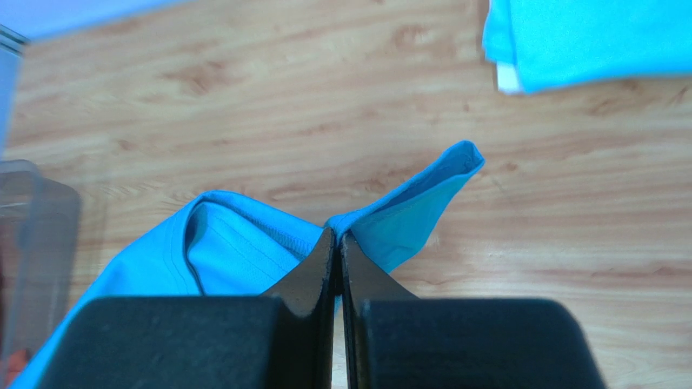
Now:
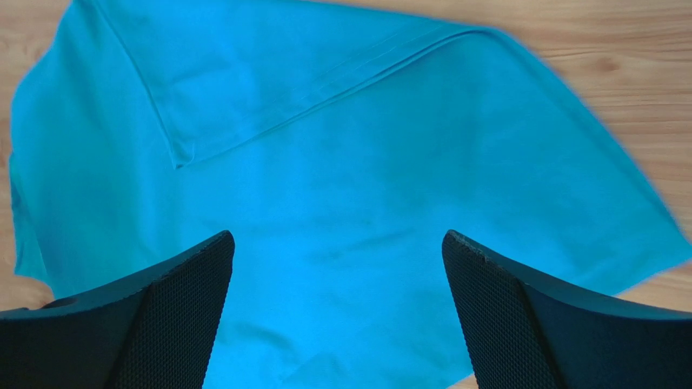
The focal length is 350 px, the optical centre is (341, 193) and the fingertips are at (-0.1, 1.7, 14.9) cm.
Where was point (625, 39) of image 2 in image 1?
[517, 152]
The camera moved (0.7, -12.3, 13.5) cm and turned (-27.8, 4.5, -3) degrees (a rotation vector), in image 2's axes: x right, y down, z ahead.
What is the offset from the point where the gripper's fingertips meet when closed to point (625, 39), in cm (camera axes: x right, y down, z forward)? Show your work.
Same point in image 1: (517, 152)
Lens distortion: small
With the camera's turn undone = (517, 152) rotated by (27.8, -4.5, 3) degrees = (520, -30)
Disparity in x = 520 - 625 = -105 px
Pixels from centre = 520 - 341 = 179 px
Depth = (focal length × move right - pixels from centre × move ahead) / disparity = (350 × 0.7 - 179 × 13.5) / (-105) = (245 - 2416.5) / (-105) = -2171.5 / (-105) = 20.7 cm
Right of the camera ≈ 17.0 cm
Down from the camera ≈ -9.3 cm
Offset = (right, down, depth) - fingertips = (17.0, -9.3, 20.7) - (-0.1, 1.7, 14.9) = (17.1, -11.0, 5.8) cm
Between the fingers? no
